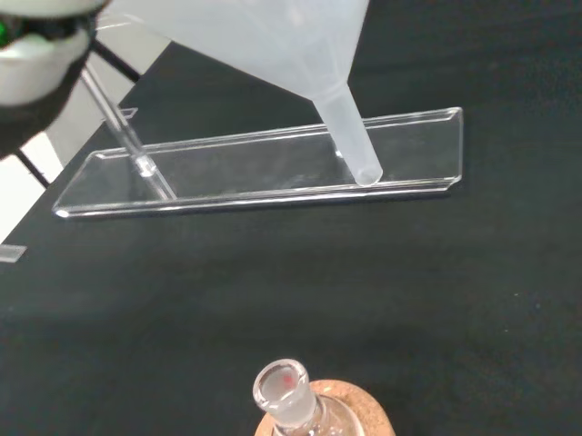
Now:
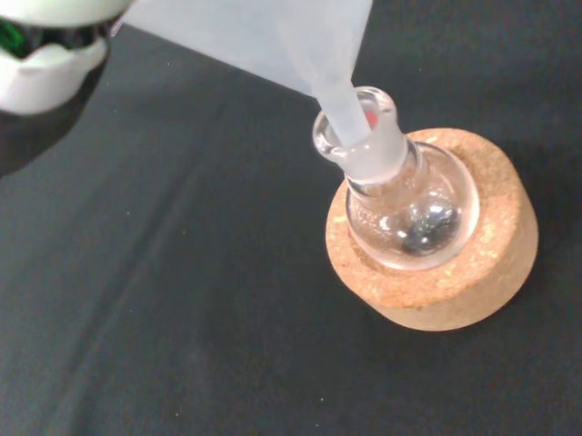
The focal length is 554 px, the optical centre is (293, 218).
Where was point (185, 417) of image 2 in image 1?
out of view
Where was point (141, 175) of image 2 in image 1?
[51, 400]
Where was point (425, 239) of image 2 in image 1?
out of view
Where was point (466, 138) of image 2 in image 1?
[352, 389]
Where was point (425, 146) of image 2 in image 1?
[325, 398]
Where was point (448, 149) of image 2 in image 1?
[340, 398]
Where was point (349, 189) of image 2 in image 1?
[274, 429]
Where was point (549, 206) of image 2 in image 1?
out of view
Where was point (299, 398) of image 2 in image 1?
out of view
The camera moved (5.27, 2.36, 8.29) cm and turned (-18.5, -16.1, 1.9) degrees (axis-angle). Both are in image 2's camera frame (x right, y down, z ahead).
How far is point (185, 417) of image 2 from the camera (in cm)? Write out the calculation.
Match in image 1: out of view, so can't triangulate
Depth by eye ≈ 26.5 cm
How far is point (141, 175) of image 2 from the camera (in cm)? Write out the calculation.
Match in image 1: (51, 400)
Lens distortion: small
Corrected for the turn = (51, 400) rotated by (18.5, 16.1, -1.9) degrees = (231, 212)
Parallax in x = 231 − 141 = 90 px
Pixels from centre = 231 − 293 = -62 px
Depth = (focal length × move right − pixels from centre × move ahead) / parallax = (554 × 5.27 − (-62) × 8.29) / 90 = (2919.58 − (-513.98)) / 90 = 3433.56 / 90 = 38.2 cm
